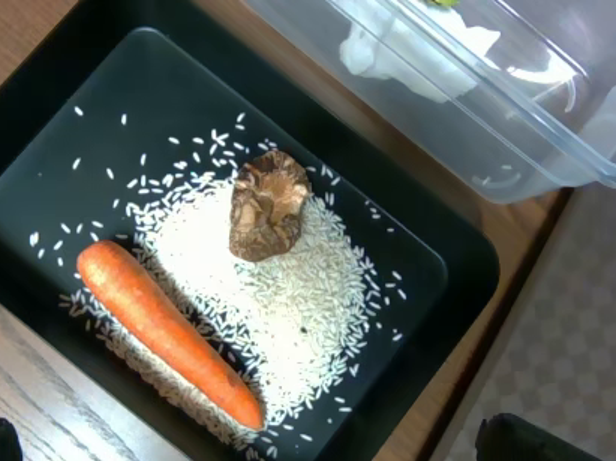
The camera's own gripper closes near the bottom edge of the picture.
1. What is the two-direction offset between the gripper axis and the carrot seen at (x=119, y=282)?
6.8 cm left, then 4.5 cm down
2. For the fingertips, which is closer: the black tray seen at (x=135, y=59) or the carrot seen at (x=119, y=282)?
carrot
